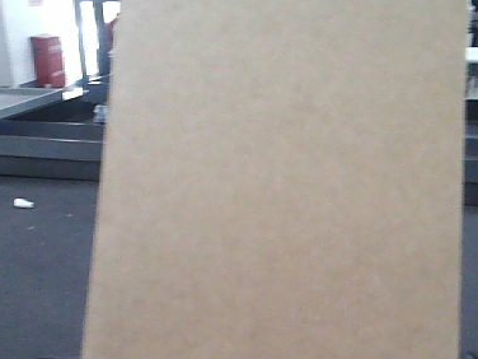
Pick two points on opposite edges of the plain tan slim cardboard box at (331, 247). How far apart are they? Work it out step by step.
Physical span ≈ 5.2 cm
Endpoints: (95, 241), (461, 251)
Span in the image = sqrt((461 - 95)^2 + (251 - 241)^2) = 366 px
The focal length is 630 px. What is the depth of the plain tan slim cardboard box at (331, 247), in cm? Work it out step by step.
Depth = focal length * physical span / span in the image = 630 * 5.2 / 366 = 9.0 cm
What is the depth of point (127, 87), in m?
0.094
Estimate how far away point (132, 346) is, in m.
0.089
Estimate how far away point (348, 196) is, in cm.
9.0
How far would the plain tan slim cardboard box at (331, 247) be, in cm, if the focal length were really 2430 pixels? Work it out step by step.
Depth = focal length * physical span / span in the image = 2430 * 5.2 / 366 = 34.5 cm
